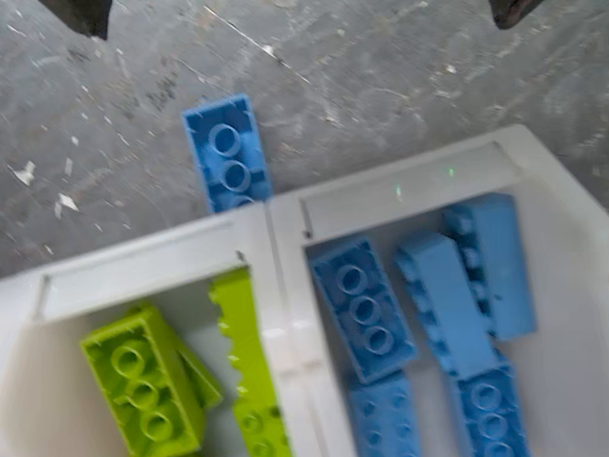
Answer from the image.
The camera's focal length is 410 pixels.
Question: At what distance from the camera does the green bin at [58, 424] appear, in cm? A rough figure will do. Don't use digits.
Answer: Eighteen centimetres.

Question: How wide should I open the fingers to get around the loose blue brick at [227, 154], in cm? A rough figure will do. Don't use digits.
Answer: Three centimetres.

